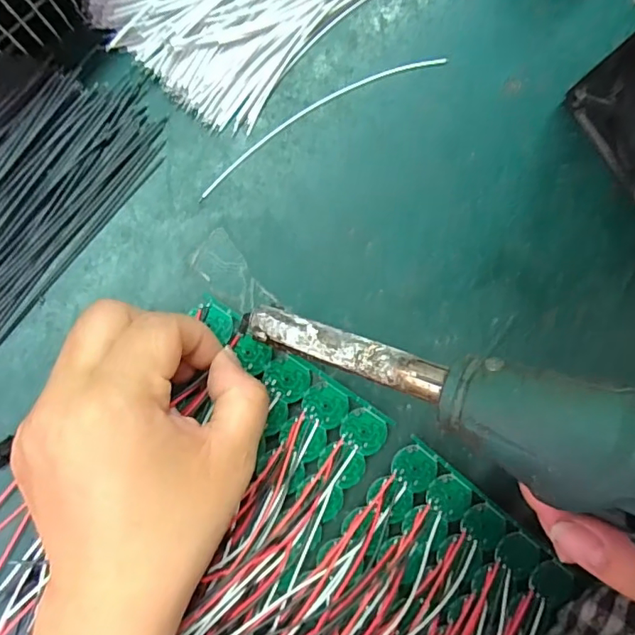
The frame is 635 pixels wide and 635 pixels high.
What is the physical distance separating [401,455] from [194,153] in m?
0.172

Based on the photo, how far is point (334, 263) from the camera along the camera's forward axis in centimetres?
25.2

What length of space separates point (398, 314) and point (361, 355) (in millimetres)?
79

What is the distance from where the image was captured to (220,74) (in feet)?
0.796

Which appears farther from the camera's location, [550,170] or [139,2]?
[550,170]

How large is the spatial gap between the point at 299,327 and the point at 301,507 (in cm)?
9.0

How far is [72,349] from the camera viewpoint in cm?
18.6

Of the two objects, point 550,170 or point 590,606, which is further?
point 550,170

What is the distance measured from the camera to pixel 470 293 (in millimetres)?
257

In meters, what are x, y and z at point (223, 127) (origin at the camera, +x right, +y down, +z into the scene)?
(-0.045, -0.091, 0.247)

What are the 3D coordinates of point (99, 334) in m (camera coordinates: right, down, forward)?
(-0.080, 0.006, 0.190)

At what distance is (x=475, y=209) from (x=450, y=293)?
4.6 centimetres

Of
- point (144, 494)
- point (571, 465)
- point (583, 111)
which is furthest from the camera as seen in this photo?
point (583, 111)

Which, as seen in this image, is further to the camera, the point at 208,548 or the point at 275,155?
the point at 275,155

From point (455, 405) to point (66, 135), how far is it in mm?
207

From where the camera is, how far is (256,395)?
0.207 meters

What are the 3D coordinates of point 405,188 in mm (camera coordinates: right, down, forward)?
(44, -65, 261)

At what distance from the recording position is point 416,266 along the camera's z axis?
0.846ft

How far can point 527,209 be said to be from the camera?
265 millimetres

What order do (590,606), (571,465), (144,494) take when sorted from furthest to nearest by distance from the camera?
1. (590,606)
2. (144,494)
3. (571,465)

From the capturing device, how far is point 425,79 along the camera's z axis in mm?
260

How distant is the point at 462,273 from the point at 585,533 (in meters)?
0.128

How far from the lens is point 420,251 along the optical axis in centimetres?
25.9
